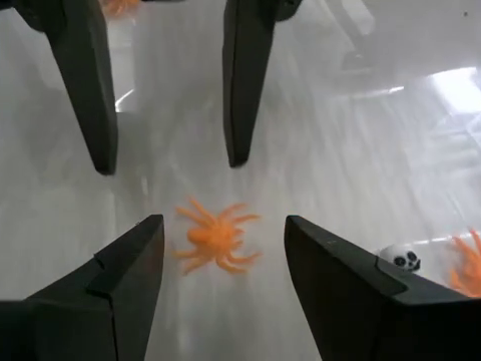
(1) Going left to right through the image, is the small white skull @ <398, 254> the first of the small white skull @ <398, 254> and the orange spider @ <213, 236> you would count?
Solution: no
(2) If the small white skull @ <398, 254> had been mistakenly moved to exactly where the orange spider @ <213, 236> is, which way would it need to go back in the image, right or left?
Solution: right
